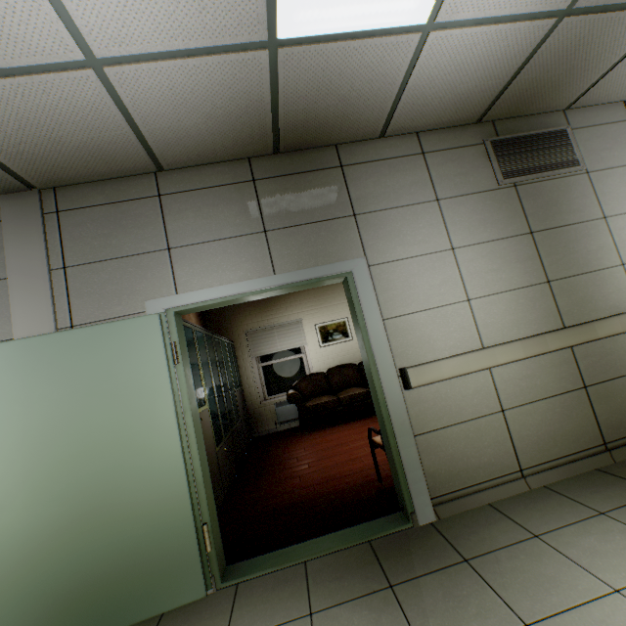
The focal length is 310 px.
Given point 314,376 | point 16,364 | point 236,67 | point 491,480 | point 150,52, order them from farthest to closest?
point 314,376 > point 491,480 > point 16,364 > point 236,67 > point 150,52

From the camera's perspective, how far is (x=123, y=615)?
2051 mm

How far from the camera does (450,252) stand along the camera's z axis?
2.85 metres

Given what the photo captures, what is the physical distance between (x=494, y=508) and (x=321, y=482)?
189 cm

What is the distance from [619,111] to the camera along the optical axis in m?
3.29

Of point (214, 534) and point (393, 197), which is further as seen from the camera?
point (393, 197)

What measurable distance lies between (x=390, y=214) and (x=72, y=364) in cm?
282

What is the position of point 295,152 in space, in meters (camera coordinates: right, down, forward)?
(-0.16, -1.48, 2.87)

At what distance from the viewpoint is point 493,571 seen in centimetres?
183

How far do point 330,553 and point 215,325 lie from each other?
5.86m

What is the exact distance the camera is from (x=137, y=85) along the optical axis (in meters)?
1.91

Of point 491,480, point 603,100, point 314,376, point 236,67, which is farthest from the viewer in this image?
point 314,376

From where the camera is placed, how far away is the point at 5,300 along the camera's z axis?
2.43 meters

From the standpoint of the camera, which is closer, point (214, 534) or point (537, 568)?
point (537, 568)

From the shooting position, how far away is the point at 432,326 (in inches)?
107

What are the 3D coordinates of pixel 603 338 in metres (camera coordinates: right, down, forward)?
(2.65, 0.24, 2.85)

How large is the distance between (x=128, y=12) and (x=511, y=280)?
10.6 feet

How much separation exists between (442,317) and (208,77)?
247 centimetres

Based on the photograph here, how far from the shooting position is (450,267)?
2826 mm

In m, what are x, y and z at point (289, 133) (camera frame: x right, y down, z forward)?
(-0.20, -1.50, 2.61)

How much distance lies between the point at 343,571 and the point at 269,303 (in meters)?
6.02

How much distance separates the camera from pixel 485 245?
9.50 ft

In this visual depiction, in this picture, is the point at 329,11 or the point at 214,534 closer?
the point at 329,11
